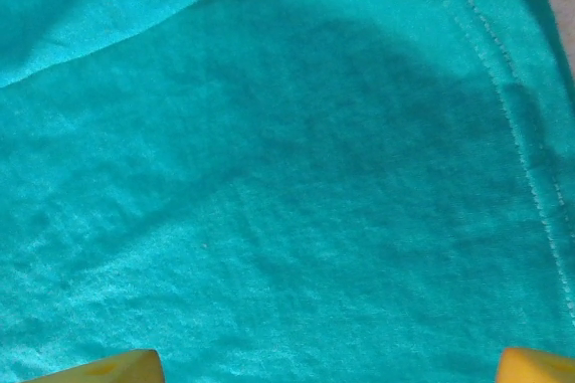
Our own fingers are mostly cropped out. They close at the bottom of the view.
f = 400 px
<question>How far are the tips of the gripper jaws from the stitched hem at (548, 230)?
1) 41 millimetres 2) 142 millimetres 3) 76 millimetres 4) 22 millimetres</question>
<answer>3</answer>
